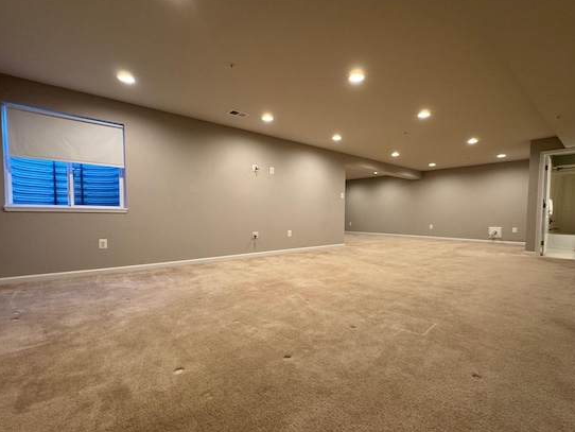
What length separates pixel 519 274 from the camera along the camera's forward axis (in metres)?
3.79

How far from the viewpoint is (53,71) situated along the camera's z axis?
3.32 m

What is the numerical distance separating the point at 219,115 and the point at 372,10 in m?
3.01

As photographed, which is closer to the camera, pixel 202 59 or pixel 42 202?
pixel 202 59

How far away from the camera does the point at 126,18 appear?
240cm

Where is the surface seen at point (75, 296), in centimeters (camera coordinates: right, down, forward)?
(-223, 87, 291)

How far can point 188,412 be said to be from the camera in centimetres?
118

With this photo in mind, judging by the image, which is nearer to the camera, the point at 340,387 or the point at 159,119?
the point at 340,387

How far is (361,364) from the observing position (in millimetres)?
1521

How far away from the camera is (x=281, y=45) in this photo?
2.65 metres

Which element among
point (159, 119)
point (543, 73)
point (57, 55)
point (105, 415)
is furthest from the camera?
point (159, 119)

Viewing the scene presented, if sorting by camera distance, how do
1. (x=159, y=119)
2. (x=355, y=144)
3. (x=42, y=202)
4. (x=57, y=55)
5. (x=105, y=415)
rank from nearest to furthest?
1. (x=105, y=415)
2. (x=57, y=55)
3. (x=42, y=202)
4. (x=159, y=119)
5. (x=355, y=144)

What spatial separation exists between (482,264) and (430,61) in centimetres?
365

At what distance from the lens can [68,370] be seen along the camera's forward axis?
1541 millimetres

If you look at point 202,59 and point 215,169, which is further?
point 215,169

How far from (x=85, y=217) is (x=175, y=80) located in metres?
2.25

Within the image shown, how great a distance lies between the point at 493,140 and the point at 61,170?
7.92 m

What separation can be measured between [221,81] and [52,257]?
3.18 metres

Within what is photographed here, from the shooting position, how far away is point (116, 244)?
4074mm

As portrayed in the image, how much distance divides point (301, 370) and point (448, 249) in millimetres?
6512

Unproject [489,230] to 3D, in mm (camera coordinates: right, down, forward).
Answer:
(6353, 481, 8024)

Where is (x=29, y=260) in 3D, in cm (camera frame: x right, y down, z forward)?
(-325, 58, 353)

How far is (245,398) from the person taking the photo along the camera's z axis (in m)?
1.26
